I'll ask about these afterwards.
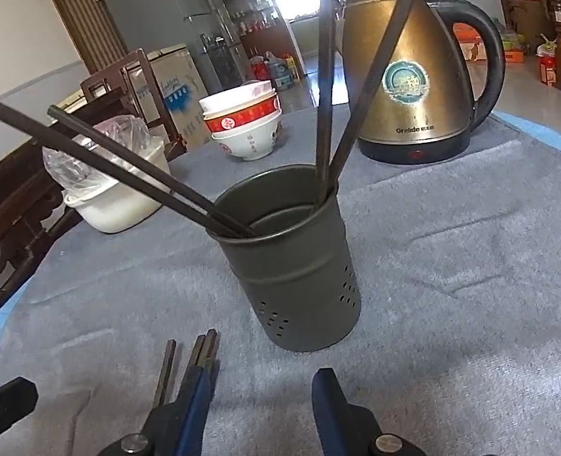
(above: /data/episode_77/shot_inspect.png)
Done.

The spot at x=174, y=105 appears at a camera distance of 2035mm.
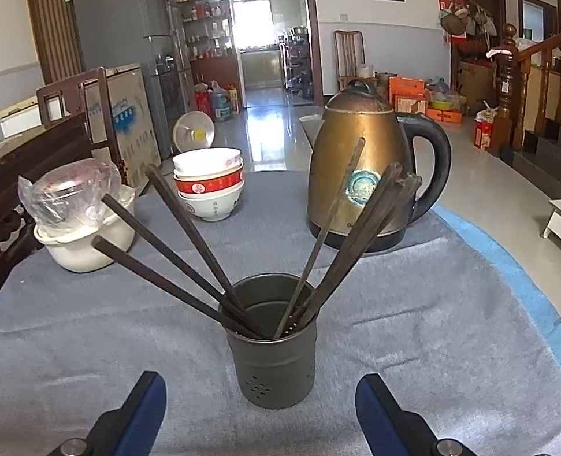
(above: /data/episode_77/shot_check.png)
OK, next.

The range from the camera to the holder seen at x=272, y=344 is 249mm.
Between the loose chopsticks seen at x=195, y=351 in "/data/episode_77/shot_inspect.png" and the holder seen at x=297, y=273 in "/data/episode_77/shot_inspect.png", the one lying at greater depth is the loose chopsticks.
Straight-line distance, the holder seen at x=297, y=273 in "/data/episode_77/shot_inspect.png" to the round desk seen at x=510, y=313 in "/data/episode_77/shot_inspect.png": 151mm.
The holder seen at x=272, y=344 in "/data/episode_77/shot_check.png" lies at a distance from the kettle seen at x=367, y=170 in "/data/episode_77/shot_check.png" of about 290mm.
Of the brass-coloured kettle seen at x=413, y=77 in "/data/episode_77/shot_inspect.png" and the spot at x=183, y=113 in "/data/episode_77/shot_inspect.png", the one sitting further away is the spot at x=183, y=113 in "/data/episode_77/shot_inspect.png".
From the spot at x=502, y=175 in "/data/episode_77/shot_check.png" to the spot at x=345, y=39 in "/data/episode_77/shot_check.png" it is 2675mm.
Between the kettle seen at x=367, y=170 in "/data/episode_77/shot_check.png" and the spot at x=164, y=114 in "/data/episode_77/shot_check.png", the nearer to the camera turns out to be the kettle seen at x=367, y=170 in "/data/episode_77/shot_check.png".
